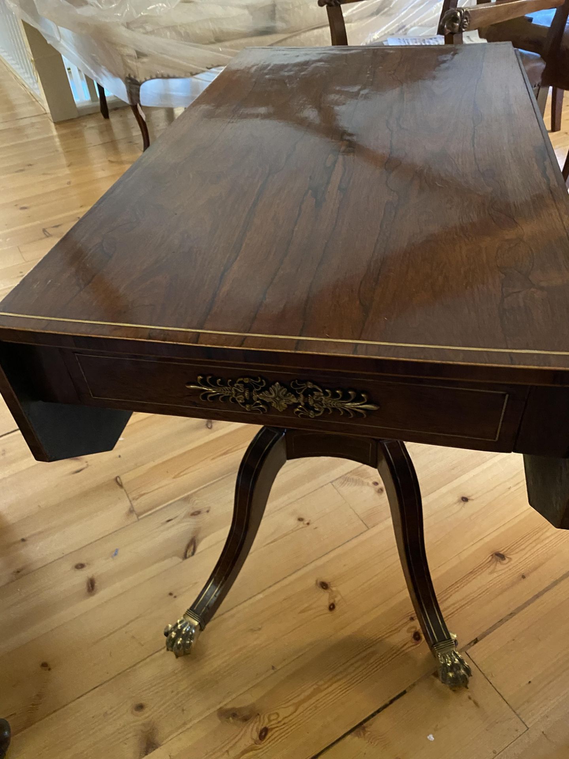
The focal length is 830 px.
I'd like the distance from the camera to the brass paw foot @ (451, 664). Answer in centimetres. approximately 116.9 centimetres
Using depth, how far is the brass inlaid floral mount @ (283, 395) from the drawer front @ (306, 398)? Answer in centimetres. approximately 2.4 centimetres
Between the curved sabre leg @ (417, 559) and pixel (206, 338), how far is it? Answer in centimetres. approximately 53.4 centimetres
